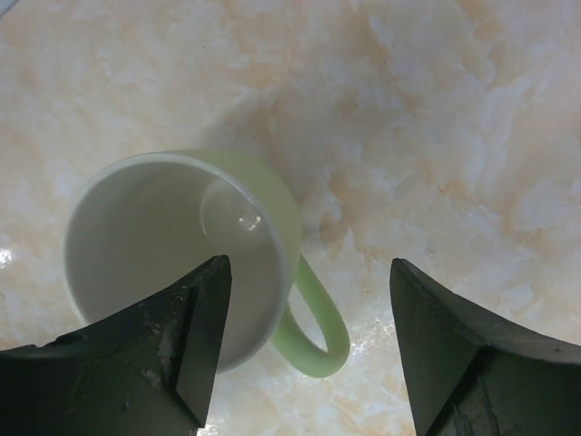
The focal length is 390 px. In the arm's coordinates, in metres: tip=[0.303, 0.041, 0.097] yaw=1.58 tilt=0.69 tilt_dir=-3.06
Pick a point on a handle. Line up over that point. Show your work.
Handle: at (318, 362)
Going straight down, the gripper lands at: (315, 226)
Offset right in the image ≈ 0.005 m
Offset up in the image ≈ -0.041 m
Image right, in the arm's axes = (cos(yaw), sin(yaw)) = (cos(1.58), sin(1.58)) = (-0.009, 1.000)
Image up, in the arm's axes = (-sin(yaw), cos(yaw)) = (-1.000, -0.009)
Move = offset right × image right + offset up × image up = 0.005 × (-0.009, 1.000) + (-0.041) × (-1.000, -0.009) = (0.041, 0.005) m
New position = tip + move = (0.303, 0.041) + (0.041, 0.005) = (0.344, 0.046) m
Distance to move = √(0.041² + 0.005²) = 0.041 m
Lined up to begin with (within 0.02 m)? 0.041 ≥ 0.02, so no
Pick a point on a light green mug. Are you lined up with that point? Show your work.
Light green mug: at (176, 208)
Going straight down, the gripper lands at: (315, 226)
Offset right in the image ≈ -0.071 m
Offset up in the image ≈ 0.014 m
Image right, in the arm's axes = (cos(yaw), sin(yaw)) = (cos(1.58), sin(1.58)) = (-0.009, 1.000)
Image up, in the arm's axes = (-sin(yaw), cos(yaw)) = (-1.000, -0.009)
Move = offset right × image right + offset up × image up = -0.071 × (-0.009, 1.000) + 0.014 × (-1.000, -0.009) = (-0.013, -0.071) m
New position = tip + move = (0.303, 0.041) + (-0.013, -0.071) = (0.290, -0.030) m
Distance to move = √((-0.013)² + (-0.071)²) = 0.072 m
Lined up (within 0.02 m)? 0.072 ≥ 0.02, so no
